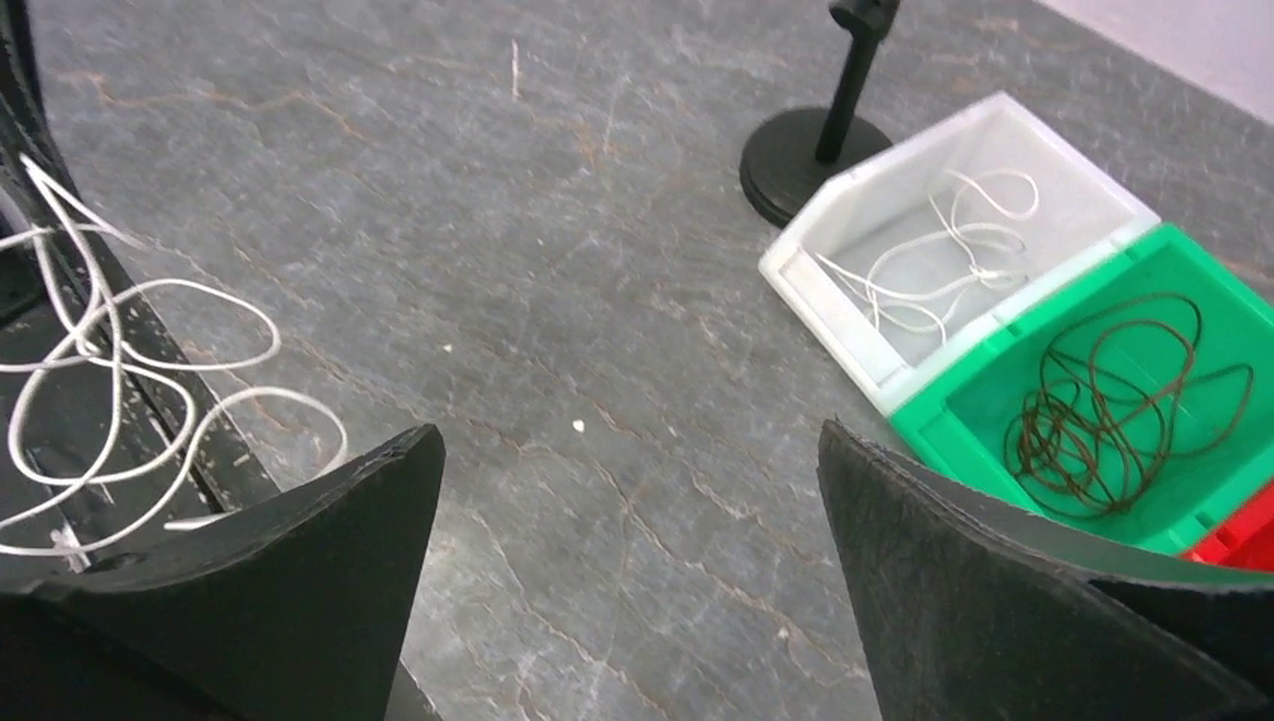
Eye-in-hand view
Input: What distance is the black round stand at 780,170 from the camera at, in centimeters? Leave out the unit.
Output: 45.0
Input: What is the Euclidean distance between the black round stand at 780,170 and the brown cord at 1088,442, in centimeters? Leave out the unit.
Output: 25.4
